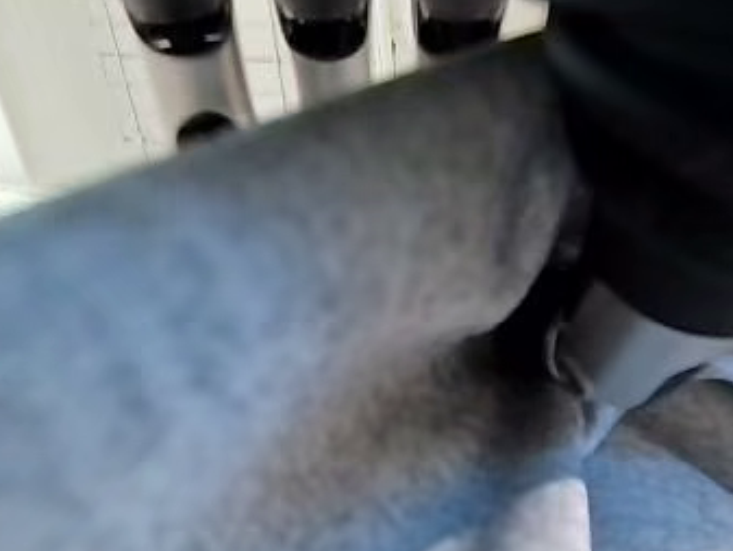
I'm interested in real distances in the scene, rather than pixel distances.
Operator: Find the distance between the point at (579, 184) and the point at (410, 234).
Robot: ~2.2 cm
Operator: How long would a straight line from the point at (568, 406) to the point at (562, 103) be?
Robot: ~4.2 cm
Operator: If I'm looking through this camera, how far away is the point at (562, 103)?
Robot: ~7.7 cm
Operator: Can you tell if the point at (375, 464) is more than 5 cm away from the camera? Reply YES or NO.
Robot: YES
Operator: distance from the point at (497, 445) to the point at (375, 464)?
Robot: ~1.8 cm
